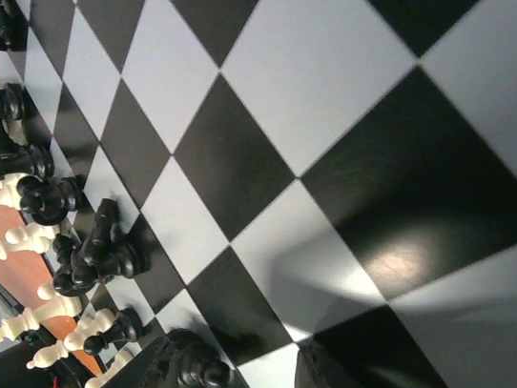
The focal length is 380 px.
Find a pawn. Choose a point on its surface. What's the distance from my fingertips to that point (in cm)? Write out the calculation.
Where the fingertips would meet: pixel (241, 354), depth ≈ 9.6 cm
Pawn: pixel (127, 328), depth ≈ 16.0 cm
Forward = object depth - fingertip depth = 16.0 - 9.6 = 6.4 cm
Right of the fingertips ≈ -4.8 cm
Down from the fingertips ≈ 1.1 cm
Straight-line distance = √(forward² + right² + down²) = √(6.4² + (-4.8)² + 1.1²) = 8.1 cm
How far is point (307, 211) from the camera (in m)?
0.081
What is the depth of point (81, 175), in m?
0.159
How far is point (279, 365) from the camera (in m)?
0.106
